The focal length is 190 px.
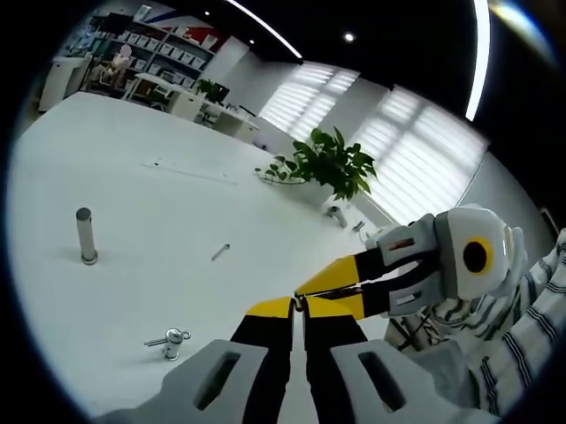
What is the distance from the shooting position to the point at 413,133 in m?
1.975

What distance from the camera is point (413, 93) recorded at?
1.917 meters

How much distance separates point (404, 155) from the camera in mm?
2057

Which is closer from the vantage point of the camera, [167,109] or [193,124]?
[193,124]

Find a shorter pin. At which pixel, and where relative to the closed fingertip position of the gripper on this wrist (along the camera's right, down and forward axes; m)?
[170, 341], offset (-0.090, 0.029, -0.031)

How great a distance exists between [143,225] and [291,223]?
0.396m

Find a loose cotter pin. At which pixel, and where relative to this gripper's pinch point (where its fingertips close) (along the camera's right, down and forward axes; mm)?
[219, 253], offset (-124, 1, 160)

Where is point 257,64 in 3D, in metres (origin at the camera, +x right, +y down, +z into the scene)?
(-1.032, -4.122, 3.811)

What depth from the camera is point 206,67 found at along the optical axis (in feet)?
10.074

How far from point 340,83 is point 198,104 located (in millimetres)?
2372

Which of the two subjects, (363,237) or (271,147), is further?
(271,147)

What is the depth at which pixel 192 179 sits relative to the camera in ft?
1.272

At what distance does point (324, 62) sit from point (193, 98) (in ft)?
8.648

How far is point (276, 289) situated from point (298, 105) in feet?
11.656

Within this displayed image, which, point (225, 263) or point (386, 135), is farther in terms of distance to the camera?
point (386, 135)

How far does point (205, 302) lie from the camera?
0.626ft

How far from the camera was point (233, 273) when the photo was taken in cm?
26.0

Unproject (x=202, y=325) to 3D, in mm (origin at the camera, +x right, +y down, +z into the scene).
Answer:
(-103, 123, 163)

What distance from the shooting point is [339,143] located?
0.781m
